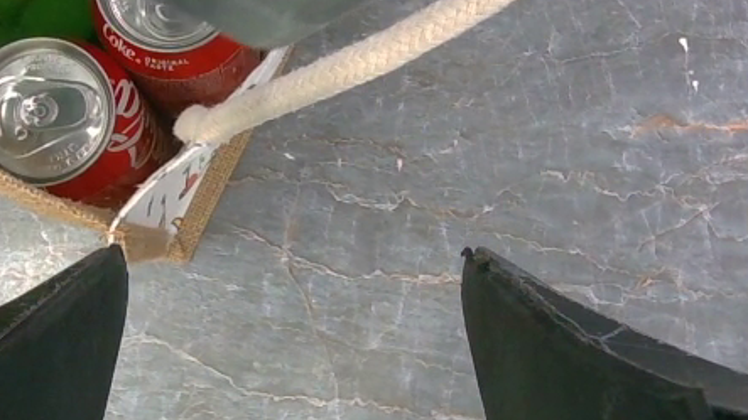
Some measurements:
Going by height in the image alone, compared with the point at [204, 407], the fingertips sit higher.
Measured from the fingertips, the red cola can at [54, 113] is 5.0 inches away.
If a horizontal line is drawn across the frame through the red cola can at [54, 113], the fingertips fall below it.
